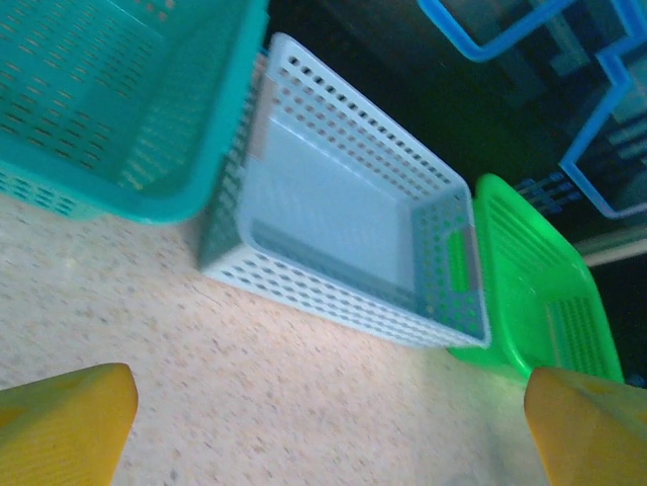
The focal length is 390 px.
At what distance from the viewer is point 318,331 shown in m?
0.358

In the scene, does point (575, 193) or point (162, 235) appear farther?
point (575, 193)

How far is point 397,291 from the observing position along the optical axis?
45.3 centimetres

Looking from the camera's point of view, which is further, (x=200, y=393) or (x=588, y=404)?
(x=200, y=393)

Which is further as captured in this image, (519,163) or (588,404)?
(519,163)

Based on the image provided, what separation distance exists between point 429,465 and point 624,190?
0.575 metres

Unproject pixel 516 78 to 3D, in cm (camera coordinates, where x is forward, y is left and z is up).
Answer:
(48.6, -24.0, 20.4)

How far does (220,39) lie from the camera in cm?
27.6

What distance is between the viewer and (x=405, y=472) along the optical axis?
0.371 m

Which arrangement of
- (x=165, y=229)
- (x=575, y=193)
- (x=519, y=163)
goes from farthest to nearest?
(x=575, y=193)
(x=519, y=163)
(x=165, y=229)

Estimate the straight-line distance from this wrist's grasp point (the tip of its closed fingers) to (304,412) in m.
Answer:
0.249

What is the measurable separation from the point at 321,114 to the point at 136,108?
0.577 ft

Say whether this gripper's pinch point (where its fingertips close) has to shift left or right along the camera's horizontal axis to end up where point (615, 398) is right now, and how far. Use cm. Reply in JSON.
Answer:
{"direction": "right", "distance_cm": 5.3}

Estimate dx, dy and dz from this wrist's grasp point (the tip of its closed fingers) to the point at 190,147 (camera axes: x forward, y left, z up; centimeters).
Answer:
(12.6, 7.5, 8.7)

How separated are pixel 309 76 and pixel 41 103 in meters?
0.213

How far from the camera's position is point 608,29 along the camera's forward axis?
42.8 cm

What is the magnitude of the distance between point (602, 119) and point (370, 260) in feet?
1.289

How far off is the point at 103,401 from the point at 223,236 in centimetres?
19.4

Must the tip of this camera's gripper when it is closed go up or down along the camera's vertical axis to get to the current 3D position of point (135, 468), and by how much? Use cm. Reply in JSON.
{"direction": "down", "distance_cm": 9.9}

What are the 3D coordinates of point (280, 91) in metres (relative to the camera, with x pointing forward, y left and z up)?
(0.379, 0.041, 0.145)

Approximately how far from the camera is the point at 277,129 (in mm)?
406

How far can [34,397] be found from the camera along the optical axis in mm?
73

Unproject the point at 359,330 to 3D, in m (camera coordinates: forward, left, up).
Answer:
(0.392, -0.036, -0.088)

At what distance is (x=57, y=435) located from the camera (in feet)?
0.226

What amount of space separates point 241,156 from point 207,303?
4.39 inches

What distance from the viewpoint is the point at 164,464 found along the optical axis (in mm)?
241

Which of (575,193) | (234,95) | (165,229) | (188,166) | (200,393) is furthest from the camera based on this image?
(575,193)
